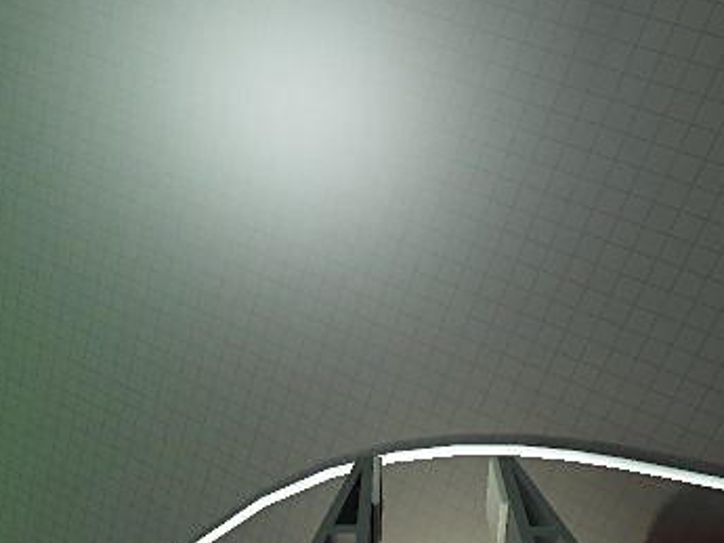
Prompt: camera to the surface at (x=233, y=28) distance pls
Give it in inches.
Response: 9.2 inches

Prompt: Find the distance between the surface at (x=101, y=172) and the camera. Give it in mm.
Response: 262 millimetres

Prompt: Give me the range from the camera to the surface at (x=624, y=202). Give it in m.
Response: 0.193 metres

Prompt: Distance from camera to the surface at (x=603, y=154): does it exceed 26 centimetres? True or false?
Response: false

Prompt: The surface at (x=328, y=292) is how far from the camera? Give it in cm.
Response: 23.3 centimetres

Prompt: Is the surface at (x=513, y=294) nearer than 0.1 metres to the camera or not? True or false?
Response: false

